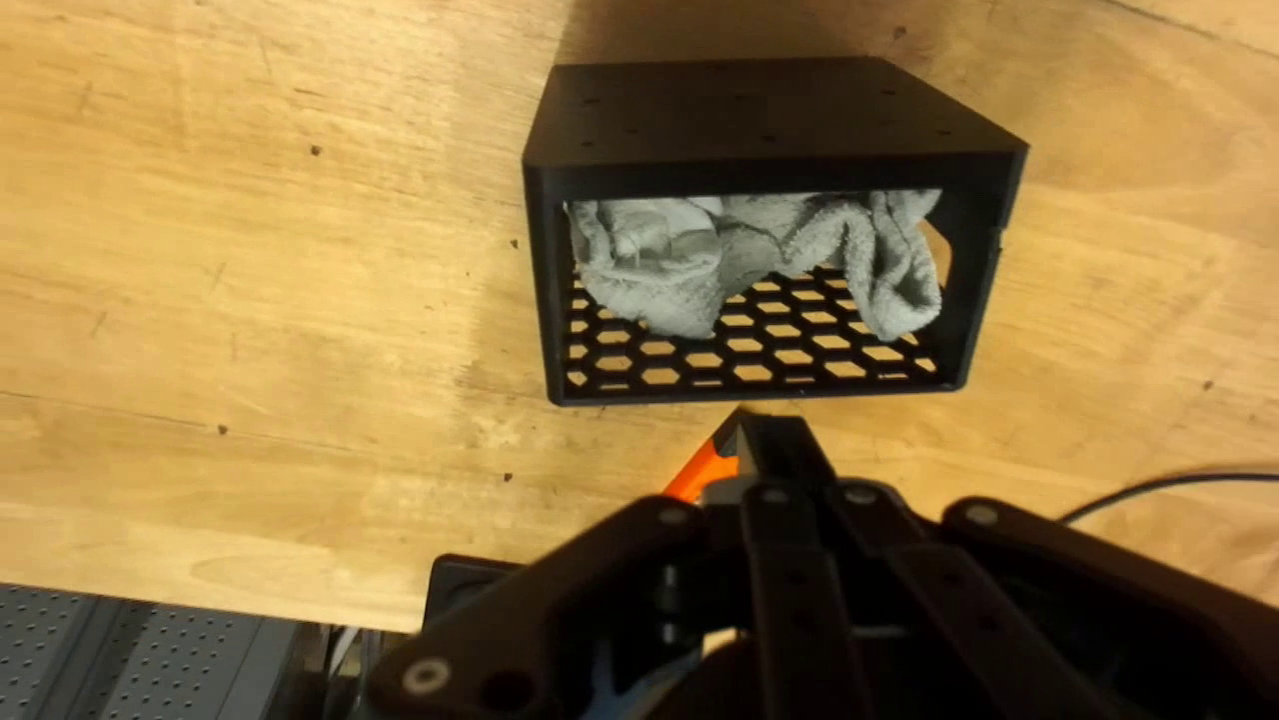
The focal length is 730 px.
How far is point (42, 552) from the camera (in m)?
0.440
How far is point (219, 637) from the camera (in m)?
1.079
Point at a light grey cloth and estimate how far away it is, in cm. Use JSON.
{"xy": [672, 253], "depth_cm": 24.5}
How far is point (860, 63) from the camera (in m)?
0.292
